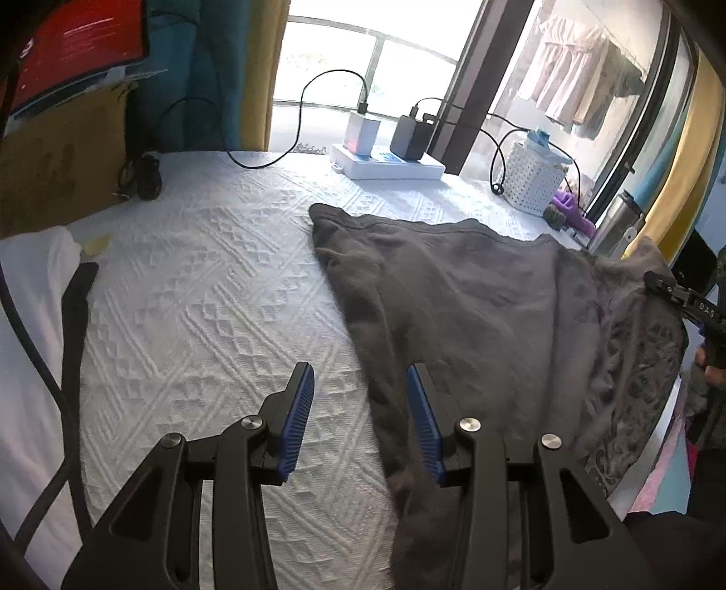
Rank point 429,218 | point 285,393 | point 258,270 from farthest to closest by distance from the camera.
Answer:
point 429,218, point 258,270, point 285,393

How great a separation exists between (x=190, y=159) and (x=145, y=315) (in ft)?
0.840

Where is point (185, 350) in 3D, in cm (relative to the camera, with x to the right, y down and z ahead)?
(-10.5, 3.1, 14.2)

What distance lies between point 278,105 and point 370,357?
1.907 metres

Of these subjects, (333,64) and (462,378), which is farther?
(333,64)

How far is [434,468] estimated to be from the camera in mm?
68

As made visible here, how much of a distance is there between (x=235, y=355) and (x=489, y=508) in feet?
0.490

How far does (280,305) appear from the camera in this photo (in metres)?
0.185

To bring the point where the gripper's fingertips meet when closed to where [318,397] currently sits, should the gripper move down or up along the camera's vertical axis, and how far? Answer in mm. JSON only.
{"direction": "down", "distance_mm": 21}

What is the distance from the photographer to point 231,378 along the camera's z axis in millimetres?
141

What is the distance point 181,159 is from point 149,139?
0.068 meters

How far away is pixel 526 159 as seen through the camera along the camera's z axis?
1.314ft

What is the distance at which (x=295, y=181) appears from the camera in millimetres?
305

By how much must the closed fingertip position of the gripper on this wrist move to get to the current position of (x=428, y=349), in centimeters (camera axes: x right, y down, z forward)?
(4.3, -0.3, 3.8)

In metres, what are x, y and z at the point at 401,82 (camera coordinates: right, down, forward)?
(0.306, -1.562, 1.549)

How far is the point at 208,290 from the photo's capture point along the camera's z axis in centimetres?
17.4

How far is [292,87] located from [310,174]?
1.669 meters

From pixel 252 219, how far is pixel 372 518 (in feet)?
0.818

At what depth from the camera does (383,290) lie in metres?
0.199

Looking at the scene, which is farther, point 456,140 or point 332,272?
point 456,140

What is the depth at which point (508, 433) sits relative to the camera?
0.148m

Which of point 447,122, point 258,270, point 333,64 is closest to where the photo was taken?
point 258,270

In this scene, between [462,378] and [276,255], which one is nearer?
[462,378]

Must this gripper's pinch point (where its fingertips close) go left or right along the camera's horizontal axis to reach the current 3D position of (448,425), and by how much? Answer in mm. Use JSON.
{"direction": "right", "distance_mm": 28}

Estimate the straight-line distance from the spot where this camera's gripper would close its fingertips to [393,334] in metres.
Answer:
0.051

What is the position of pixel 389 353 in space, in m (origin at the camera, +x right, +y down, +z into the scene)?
(0.019, 0.034, 0.169)

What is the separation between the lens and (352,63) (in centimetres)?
134.0
